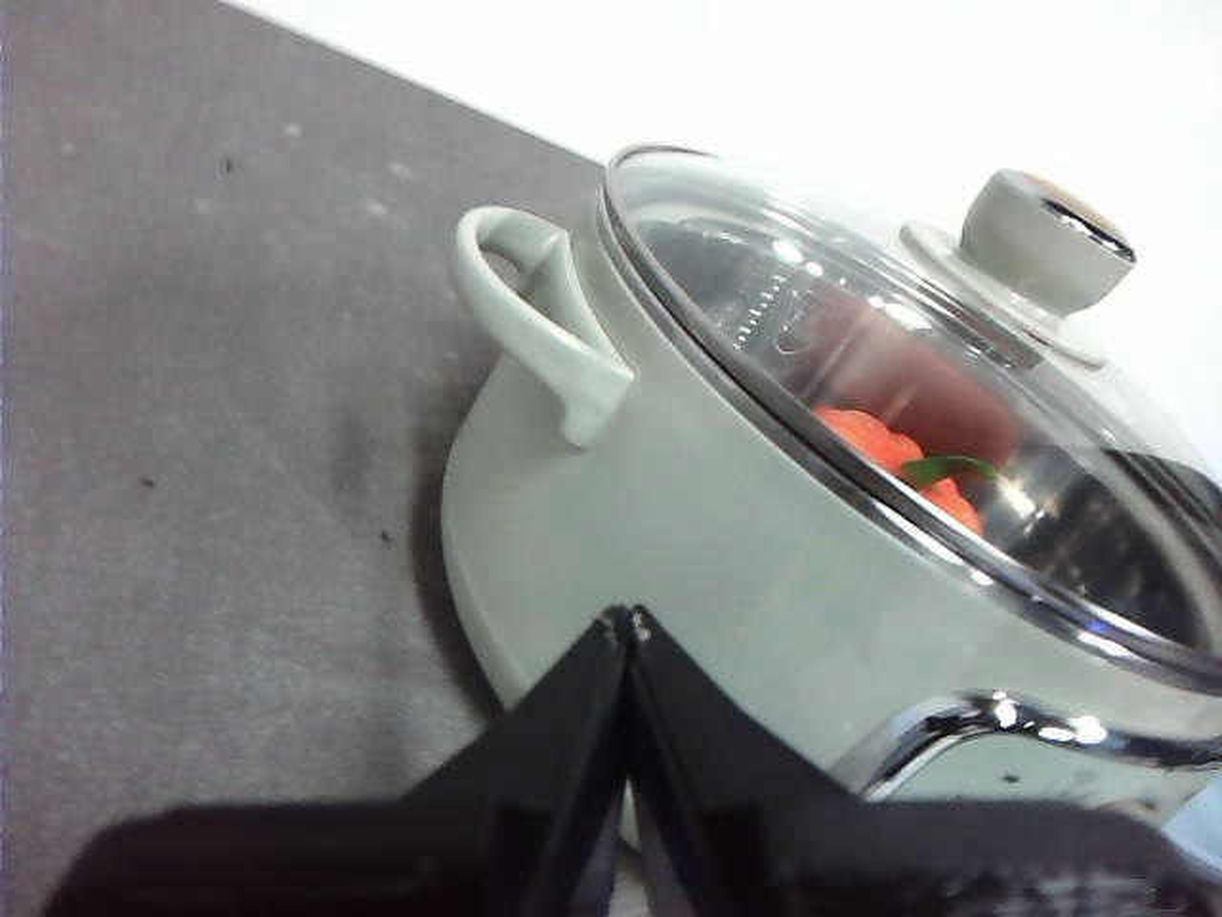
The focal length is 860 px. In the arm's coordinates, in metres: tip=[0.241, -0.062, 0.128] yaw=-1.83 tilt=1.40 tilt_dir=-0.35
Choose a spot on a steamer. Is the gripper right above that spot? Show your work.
Steamer: pixel (650, 537)
Going straight down, the gripper lands: below the image
Offset right in the image ≈ 0.018 m
Offset up in the image ≈ 0.065 m
Image right, in the arm's axes = (cos(yaw), sin(yaw)) = (cos(-1.83), sin(-1.83)) = (-0.256, -0.967)
Image up, in the arm's axes = (-sin(yaw), cos(yaw)) = (0.967, -0.256)
Move = offset right · image right + offset up · image up = 0.018 · (-0.256, -0.967) + 0.065 · (0.967, -0.256) = (0.058, -0.034) m
New position = tip + move = (0.241, -0.062) + (0.058, -0.034) = (0.299, -0.096) m
Distance to move = √(0.058² + (-0.034)²) = 0.067 m
Lined up (within 0.02 m)? 0.067 ≥ 0.02, so no
